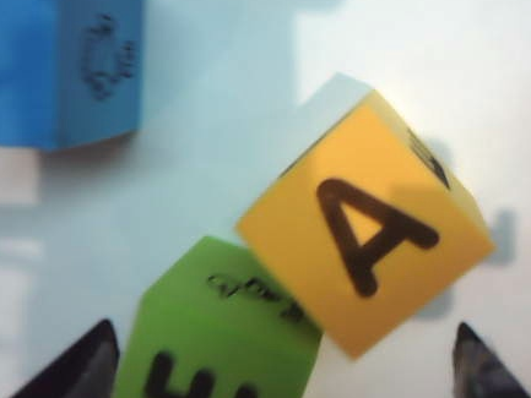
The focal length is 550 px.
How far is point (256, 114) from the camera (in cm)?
19.5
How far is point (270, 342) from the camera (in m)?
0.151
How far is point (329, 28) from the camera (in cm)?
18.7
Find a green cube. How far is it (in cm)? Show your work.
Location: (221, 342)
Opposite edges: (137, 317), (309, 373)
Size in the image = √((309 - 137)² + (373 - 317)²) = 181 px
Actual size ≈ 5.0 cm
Distance = focal length × actual size / size in the image = 550 × 5.0 / 181 = 15.2 cm
